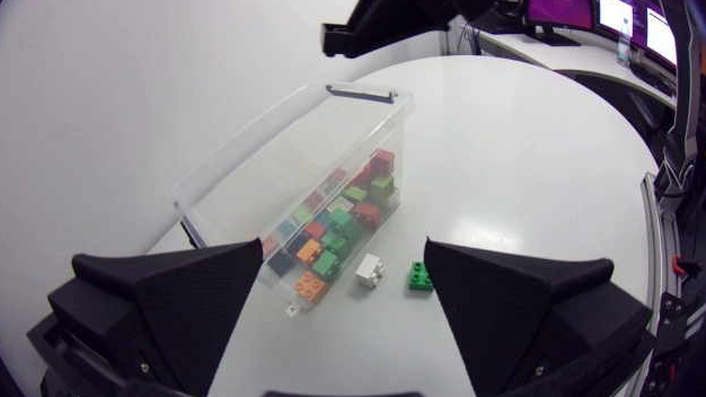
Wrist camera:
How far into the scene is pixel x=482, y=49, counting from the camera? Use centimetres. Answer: 111.9 cm
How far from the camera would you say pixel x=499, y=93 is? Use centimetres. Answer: 57.3 cm
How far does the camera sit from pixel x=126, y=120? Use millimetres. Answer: 337 mm
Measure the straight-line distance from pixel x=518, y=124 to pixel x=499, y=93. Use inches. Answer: 6.3 in
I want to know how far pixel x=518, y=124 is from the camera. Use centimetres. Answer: 47.2 cm
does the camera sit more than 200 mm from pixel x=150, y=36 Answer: yes
